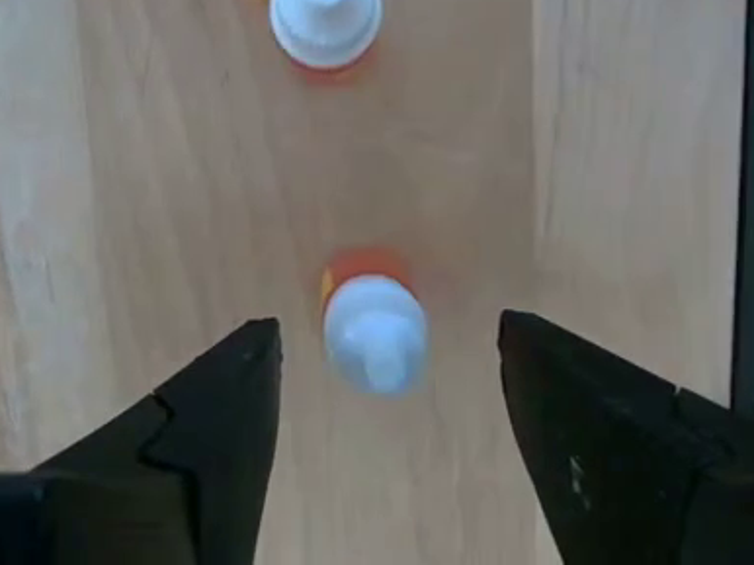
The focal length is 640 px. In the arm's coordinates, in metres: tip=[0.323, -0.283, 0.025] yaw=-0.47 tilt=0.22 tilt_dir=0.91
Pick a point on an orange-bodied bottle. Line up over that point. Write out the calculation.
Orange-bodied bottle: pixel (374, 327)
Spot straight below the gripper: (385, 330)
Offset right in the picture ≈ -0.003 m
Offset up in the picture ≈ 0.004 m
Picture right, in the arm's axes = (cos(yaw), sin(yaw)) = (cos(-0.47), sin(-0.47)) = (0.892, -0.453)
Picture up, in the arm's axes = (-sin(yaw), cos(yaw)) = (0.453, 0.892)
Move = offset right × picture right + offset up × picture up = -0.003 × (0.892, -0.453) + 0.004 × (0.453, 0.892) = (-0.001, 0.005) m
Goal = tip + move = (0.323, -0.283) + (-0.001, 0.005) = (0.322, -0.278) m
Length of the move = √((-0.001)² + 0.005²) = 0.005 m
Lined up to begin with (within 0.02 m)? 0.005 < 0.02, so yes
